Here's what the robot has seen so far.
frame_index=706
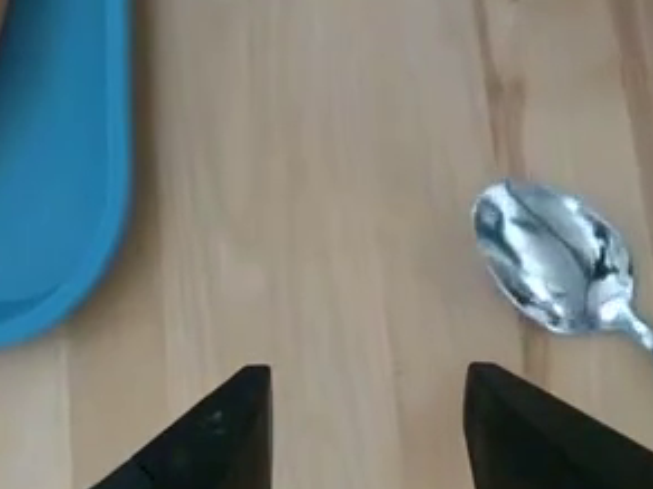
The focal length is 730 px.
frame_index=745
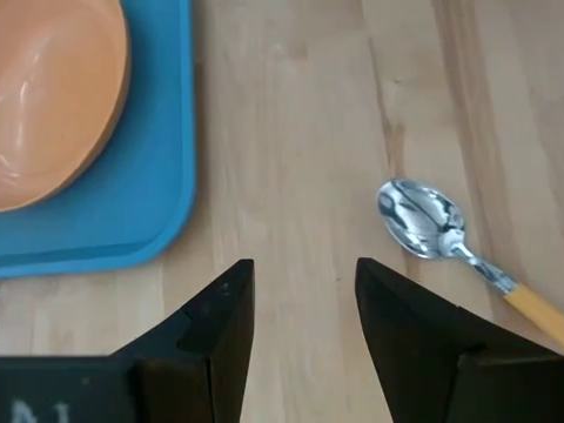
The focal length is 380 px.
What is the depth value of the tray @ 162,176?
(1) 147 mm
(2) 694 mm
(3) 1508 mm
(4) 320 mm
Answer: (4)
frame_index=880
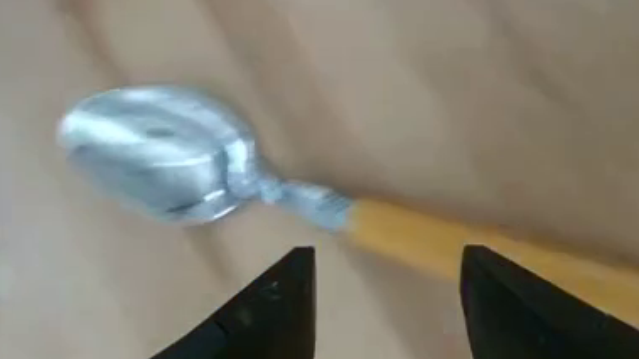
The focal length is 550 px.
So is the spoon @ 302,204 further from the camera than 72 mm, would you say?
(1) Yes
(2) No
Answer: (1)
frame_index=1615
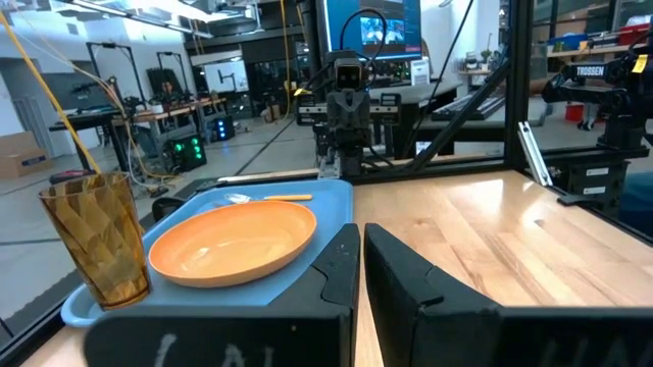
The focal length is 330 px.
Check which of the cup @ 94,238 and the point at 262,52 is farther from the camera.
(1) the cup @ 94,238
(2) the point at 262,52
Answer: (2)
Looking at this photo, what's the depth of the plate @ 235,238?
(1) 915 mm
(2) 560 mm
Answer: (2)
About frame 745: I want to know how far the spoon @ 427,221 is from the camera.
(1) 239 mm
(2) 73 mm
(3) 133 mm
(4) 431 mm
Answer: (1)
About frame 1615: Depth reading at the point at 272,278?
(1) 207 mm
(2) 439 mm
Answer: (2)
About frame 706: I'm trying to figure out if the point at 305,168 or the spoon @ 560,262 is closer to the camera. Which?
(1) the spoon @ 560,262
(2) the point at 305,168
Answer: (1)
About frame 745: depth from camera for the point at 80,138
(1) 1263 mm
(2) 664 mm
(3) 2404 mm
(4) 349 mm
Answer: (4)
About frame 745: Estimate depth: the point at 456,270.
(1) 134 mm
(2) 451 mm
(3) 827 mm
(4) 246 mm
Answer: (4)
